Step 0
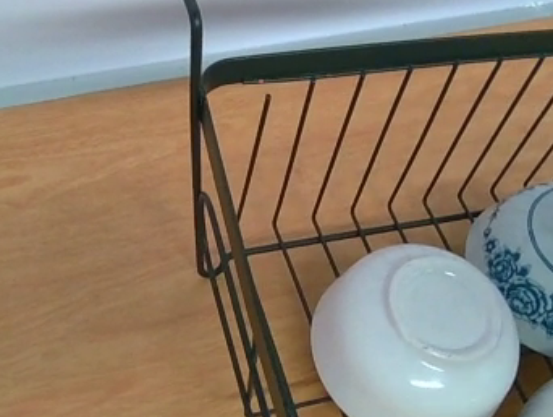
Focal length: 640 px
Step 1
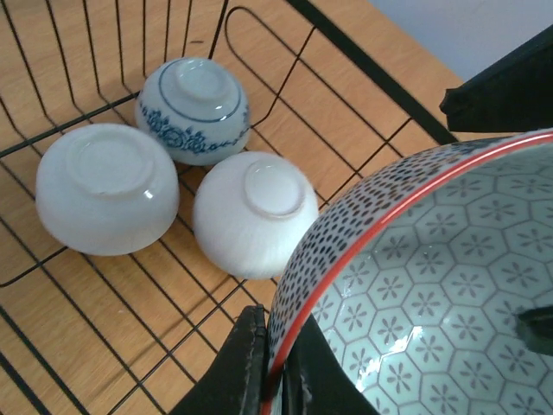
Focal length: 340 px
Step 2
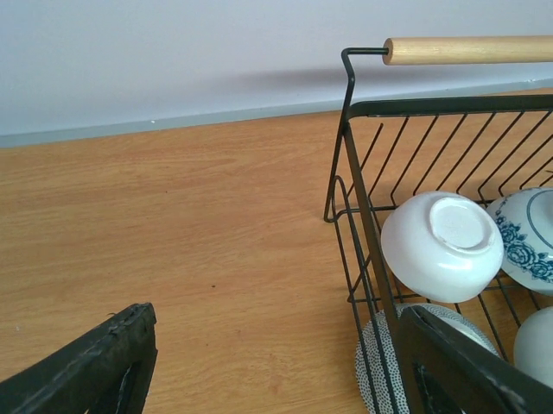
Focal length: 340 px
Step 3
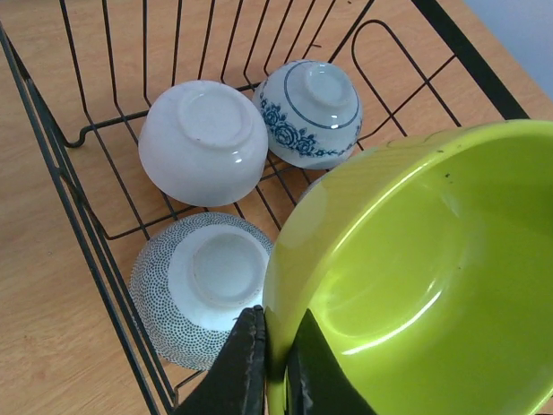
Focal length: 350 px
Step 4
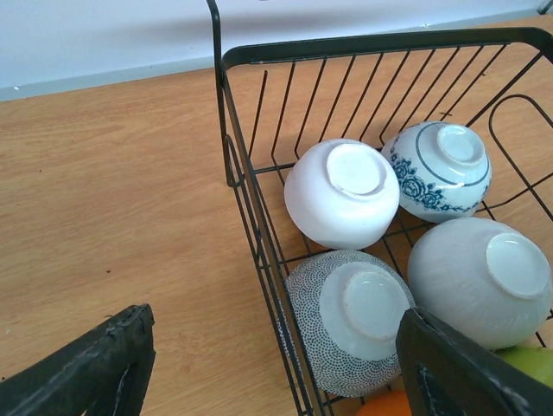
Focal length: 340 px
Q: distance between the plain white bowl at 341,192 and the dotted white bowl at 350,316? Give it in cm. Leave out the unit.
10.1
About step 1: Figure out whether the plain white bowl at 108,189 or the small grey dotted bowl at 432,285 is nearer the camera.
small grey dotted bowl
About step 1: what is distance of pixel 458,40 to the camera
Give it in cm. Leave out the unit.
62.0
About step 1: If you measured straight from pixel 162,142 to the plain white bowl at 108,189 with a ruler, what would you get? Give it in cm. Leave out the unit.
8.6
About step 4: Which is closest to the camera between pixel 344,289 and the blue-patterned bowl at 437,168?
pixel 344,289
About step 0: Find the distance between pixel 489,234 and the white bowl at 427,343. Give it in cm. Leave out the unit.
10.2
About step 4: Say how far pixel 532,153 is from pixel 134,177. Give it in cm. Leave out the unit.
50.2
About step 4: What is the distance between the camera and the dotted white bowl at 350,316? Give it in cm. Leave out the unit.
23.2
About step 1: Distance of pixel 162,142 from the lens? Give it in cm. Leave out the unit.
31.3
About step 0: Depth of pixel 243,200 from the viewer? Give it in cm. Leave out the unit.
41.7
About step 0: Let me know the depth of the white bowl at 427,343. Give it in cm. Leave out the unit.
31.1
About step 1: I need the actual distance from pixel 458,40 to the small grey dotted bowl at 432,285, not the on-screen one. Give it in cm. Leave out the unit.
66.1
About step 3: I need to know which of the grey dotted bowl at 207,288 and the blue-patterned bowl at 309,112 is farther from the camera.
blue-patterned bowl
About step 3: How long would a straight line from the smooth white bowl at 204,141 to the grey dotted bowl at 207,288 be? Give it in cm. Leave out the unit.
10.7
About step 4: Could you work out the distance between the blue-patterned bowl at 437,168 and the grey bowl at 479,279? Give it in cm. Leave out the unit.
10.9
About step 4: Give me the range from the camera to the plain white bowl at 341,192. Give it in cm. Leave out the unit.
28.4
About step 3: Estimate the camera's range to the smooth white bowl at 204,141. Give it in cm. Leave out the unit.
25.7
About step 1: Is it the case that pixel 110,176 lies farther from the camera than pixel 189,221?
No
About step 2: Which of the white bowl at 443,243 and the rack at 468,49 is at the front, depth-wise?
rack
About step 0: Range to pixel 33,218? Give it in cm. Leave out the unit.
39.7
